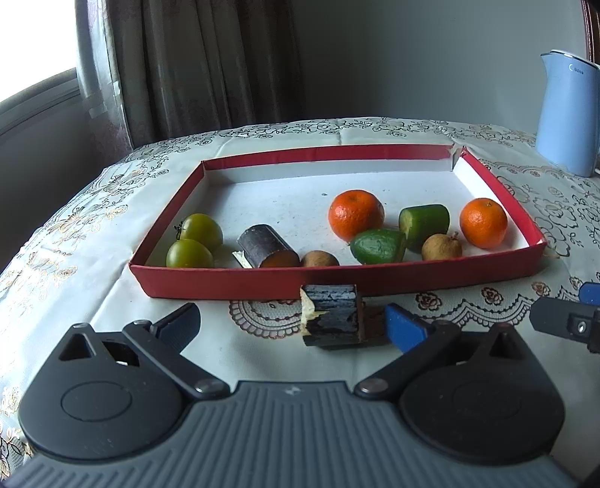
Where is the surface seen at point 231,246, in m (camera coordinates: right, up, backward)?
(-0.052, -0.007, -0.235)

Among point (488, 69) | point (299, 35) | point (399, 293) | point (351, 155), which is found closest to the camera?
point (399, 293)

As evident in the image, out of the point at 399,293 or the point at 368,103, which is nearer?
the point at 399,293

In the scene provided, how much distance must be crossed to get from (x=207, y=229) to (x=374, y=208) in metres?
0.13

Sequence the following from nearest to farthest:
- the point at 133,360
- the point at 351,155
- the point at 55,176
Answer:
1. the point at 133,360
2. the point at 351,155
3. the point at 55,176

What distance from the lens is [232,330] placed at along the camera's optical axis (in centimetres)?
16.9

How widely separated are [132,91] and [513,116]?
1267 millimetres

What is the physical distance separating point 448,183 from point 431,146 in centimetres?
5.1

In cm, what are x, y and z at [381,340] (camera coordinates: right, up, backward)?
(5.3, -6.1, -15.1)

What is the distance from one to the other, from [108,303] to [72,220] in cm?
24.0

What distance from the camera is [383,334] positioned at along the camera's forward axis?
0.15m

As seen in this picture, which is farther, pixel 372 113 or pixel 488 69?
pixel 372 113

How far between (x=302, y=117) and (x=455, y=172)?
1091 millimetres

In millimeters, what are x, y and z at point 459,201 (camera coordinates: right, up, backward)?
(177, 38, -257)

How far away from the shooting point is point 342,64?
1.03m

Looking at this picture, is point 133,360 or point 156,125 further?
point 156,125

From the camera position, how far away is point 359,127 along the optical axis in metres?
0.50

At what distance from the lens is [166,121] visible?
2.132 feet

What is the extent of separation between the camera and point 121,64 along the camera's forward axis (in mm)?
501

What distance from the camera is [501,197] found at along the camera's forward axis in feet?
0.70

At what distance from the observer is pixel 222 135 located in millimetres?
551

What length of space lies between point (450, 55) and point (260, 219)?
3.443 feet

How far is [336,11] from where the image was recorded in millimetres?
886
